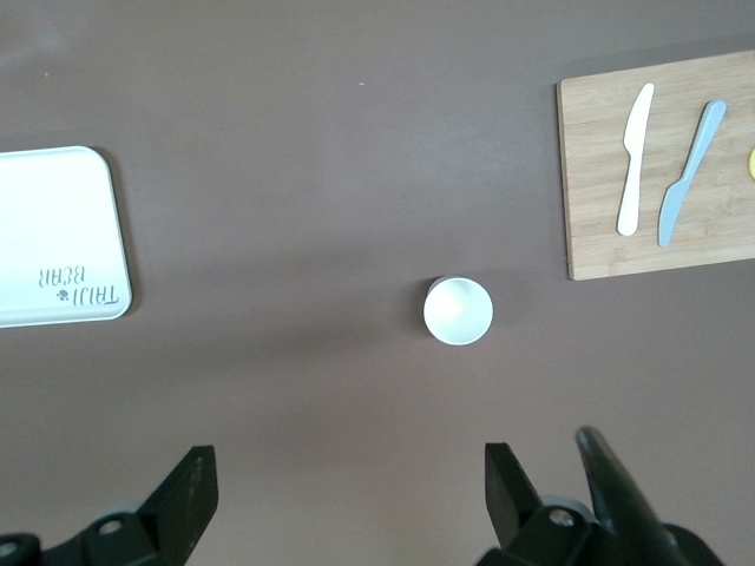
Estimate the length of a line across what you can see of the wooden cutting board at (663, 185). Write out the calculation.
Physical size ≈ 23.9 cm
Edges: (653, 66), (671, 267)
Apparent size = √((671 − 653)² + (267 − 66)²) = 202 px
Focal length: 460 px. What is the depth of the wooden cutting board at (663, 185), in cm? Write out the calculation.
Depth = focal length × physical size ÷ apparent size = 460 × 23.9 ÷ 202 = 54.4 cm
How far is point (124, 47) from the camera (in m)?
0.546
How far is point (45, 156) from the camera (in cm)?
56.4
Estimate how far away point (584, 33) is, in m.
0.529
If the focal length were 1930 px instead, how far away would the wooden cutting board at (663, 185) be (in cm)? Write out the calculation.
Depth = focal length × physical size ÷ apparent size = 1930 × 23.9 ÷ 202 = 228.4 cm
